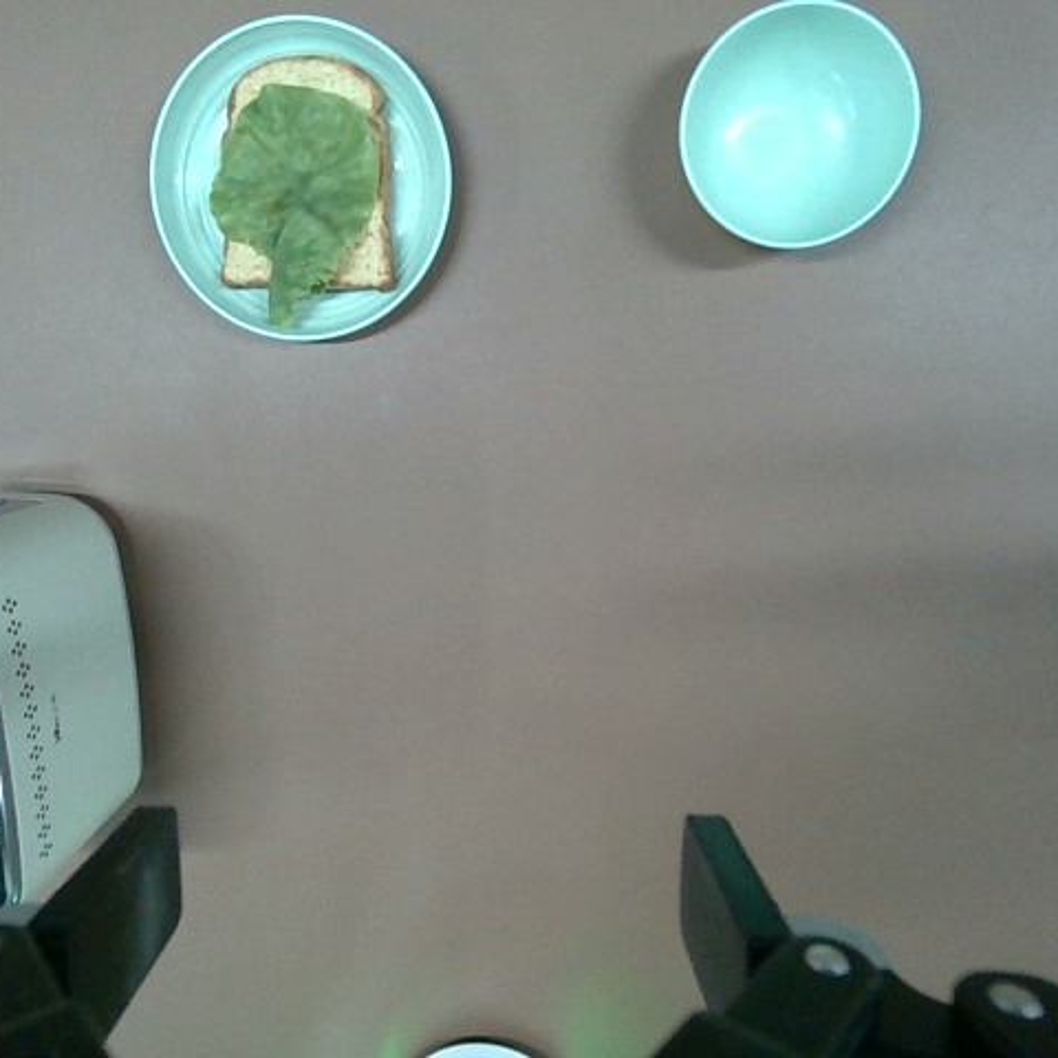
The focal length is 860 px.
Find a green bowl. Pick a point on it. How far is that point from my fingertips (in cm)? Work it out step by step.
Where the fingertips would meet: pixel (431, 861), depth ≈ 16.4 cm
Green bowl: pixel (799, 120), depth ≈ 52.9 cm
Ahead = object depth - fingertip depth = 52.9 - 16.4 = 36.5 cm
Right of the fingertips ≈ 20.6 cm
Down from the fingertips ≈ -32.3 cm
Straight-line distance = √(ahead² + right² + down²) = √(36.5² + 20.6² + (-32.3)²) = 52.9 cm
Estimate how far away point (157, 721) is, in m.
0.66
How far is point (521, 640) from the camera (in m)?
0.62
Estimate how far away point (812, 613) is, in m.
0.60
